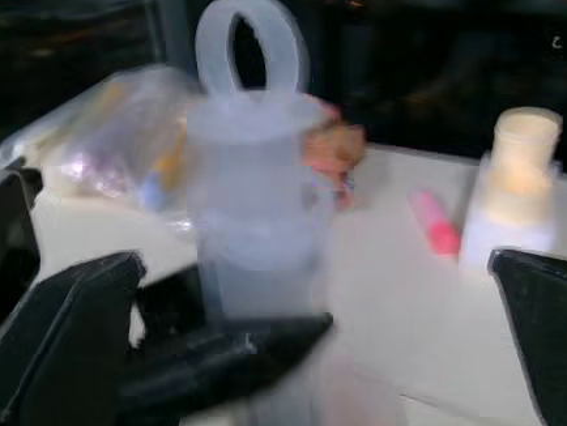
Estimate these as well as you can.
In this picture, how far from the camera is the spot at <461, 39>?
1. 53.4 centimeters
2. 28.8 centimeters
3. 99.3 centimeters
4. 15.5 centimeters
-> 3.
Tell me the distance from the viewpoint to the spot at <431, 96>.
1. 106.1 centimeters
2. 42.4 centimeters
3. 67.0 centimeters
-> 1.
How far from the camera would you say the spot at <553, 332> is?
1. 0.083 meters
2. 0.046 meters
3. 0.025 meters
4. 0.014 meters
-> 1.
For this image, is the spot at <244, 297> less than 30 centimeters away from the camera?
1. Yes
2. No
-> 1.
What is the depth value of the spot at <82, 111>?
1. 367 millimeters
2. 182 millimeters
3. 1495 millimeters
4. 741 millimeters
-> 4.
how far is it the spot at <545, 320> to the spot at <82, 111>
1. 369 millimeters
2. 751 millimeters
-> 2.
